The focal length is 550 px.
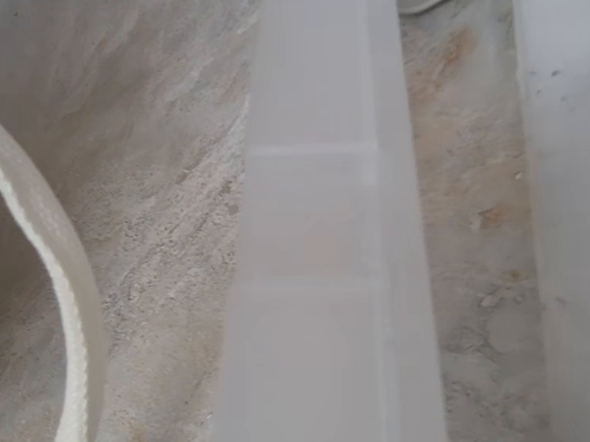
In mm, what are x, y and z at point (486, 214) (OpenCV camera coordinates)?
(54, -1, 150)

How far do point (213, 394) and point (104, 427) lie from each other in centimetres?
6.4

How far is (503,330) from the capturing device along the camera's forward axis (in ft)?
0.437

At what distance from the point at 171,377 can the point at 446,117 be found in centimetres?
13.3

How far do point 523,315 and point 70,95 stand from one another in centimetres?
34.6

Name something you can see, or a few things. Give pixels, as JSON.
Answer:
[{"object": "translucent case", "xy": [318, 302]}]

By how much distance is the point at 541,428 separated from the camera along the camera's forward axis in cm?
11.8

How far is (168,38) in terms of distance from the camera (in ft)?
1.073

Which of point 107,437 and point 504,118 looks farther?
point 107,437

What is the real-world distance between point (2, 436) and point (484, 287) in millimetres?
255

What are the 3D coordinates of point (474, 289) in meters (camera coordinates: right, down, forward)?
(0.049, 0.018, 0.143)

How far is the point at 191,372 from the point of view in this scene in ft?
0.666

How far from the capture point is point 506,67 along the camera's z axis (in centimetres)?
16.7

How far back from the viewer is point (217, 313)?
0.207 m

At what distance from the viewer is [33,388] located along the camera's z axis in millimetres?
275

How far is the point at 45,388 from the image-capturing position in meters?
0.266
